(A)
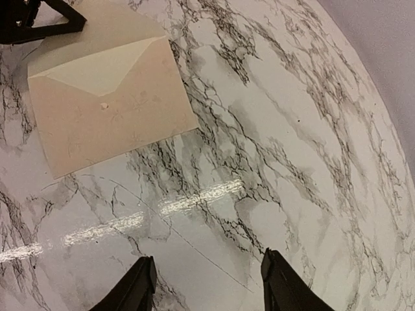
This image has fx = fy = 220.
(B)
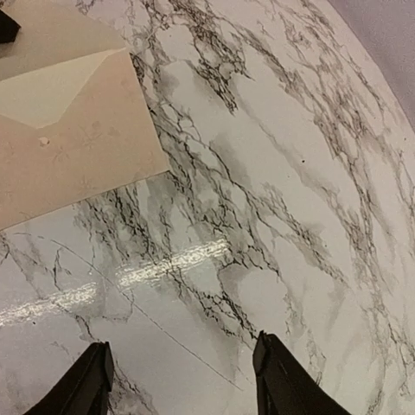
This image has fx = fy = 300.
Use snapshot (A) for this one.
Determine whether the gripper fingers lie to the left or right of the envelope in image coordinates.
right
